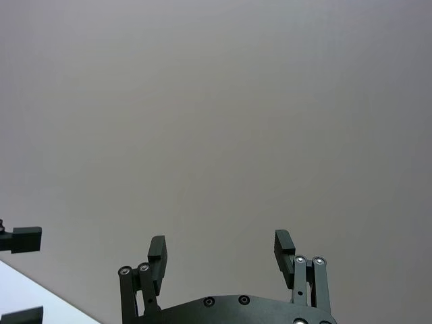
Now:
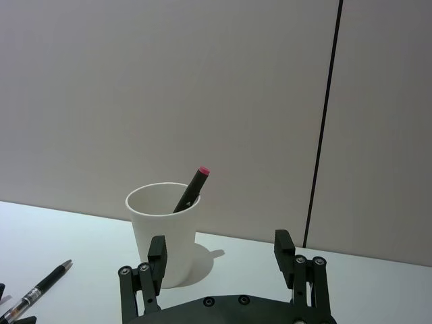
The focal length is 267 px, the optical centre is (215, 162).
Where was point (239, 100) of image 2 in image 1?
[358, 236]
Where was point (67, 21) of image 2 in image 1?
[169, 97]
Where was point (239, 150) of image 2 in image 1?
[342, 305]
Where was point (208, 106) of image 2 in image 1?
[309, 231]
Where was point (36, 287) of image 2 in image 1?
out of view
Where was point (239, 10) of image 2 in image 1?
[381, 128]
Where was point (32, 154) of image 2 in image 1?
[76, 220]
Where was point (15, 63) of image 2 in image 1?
[102, 124]
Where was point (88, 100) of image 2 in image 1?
[160, 180]
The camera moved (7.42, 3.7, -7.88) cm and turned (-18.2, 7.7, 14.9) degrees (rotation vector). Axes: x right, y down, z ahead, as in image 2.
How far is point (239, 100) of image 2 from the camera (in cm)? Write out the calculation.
Match in image 1: (358, 236)
Lens distortion: small
Corrected for the turn = (358, 236) rotated by (18.2, -7.7, -14.9) degrees = (315, 117)
Shift in x = 315 - 239 = 76 px
Pixels from centre = 315 - 215 = 100 px
Depth = (focal length * move right - pixels from centre * move ahead) / shift = (267 * 7.42 - 100 * (-7.88)) / 76 = (1981.14 - (-788)) / 76 = 2769.14 / 76 = 36.4 cm
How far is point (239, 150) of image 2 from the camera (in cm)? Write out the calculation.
Match in image 1: (342, 305)
Lens distortion: small
Corrected for the turn = (342, 305) rotated by (18.2, -7.7, -14.9) degrees = (309, 178)
Shift in x = 309 - 239 = 70 px
Pixels from centre = 309 - 215 = 94 px
Depth = (focal length * move right - pixels from centre * move ahead) / shift = (267 * 7.42 - 94 * (-7.88)) / 70 = (1981.14 - (-740.72)) / 70 = 2721.86 / 70 = 38.9 cm
